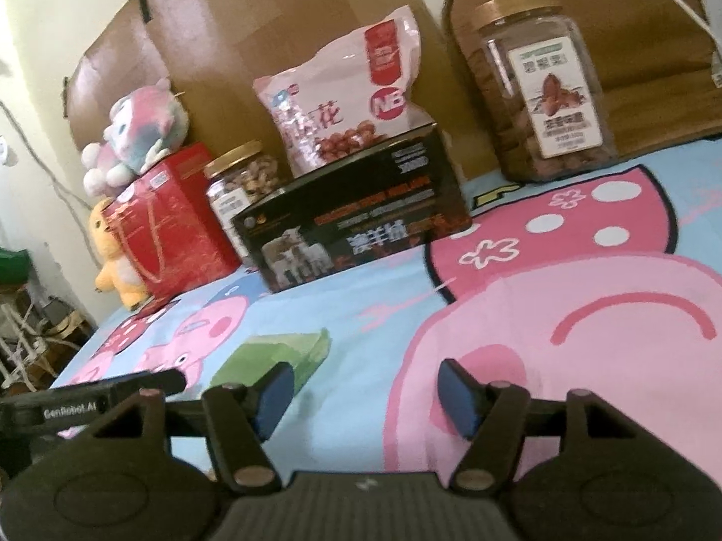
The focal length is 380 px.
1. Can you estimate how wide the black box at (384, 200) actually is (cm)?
8.7 centimeters
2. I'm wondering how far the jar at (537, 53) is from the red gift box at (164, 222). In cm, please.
50.4 centimeters
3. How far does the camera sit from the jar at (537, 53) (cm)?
23.8 centimeters
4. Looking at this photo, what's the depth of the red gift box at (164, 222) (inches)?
19.0 inches
